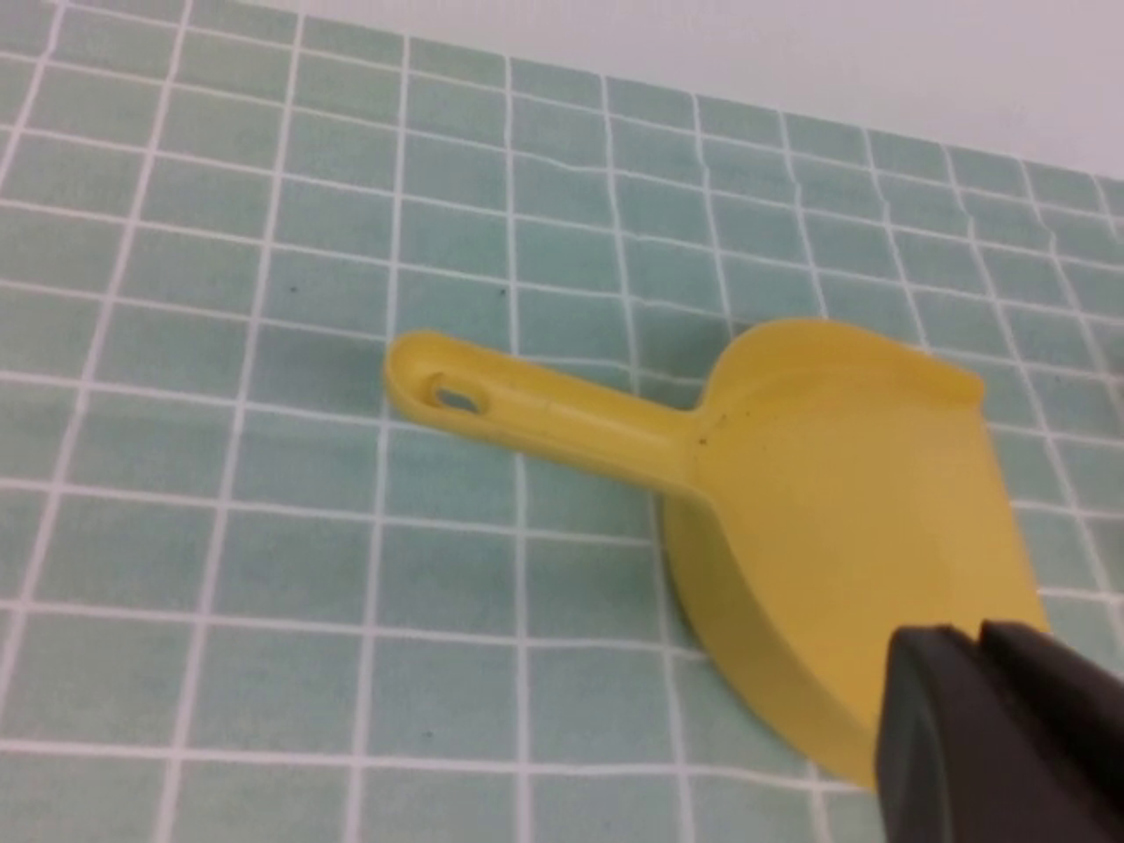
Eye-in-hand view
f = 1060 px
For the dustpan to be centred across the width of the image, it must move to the left.
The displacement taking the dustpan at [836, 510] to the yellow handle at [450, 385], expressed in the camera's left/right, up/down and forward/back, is 14.4 cm left, 4.5 cm up and 9.3 cm back.
